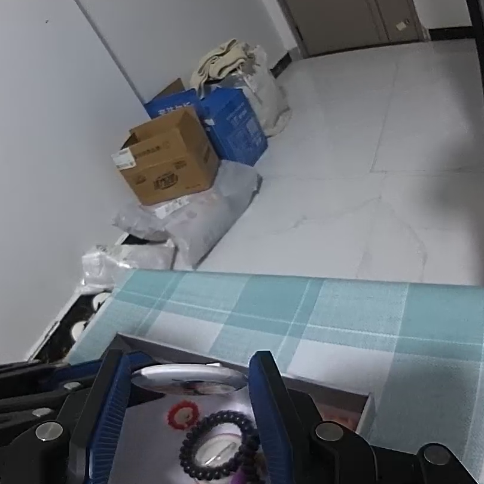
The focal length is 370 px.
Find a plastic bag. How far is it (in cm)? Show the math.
Pixel: (106, 262)
Endpoints: (83, 269), (172, 265)
Span in pixels = sqrt((172 - 83)^2 + (269 - 265)^2) = 89 px
Physical span ≈ 28.0 cm
Depth = focal length * physical span / span in pixels = 370 * 28.0 / 89 = 116.4 cm
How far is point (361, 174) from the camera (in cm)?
102.4
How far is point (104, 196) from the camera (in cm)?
119.9
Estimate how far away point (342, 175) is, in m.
1.068
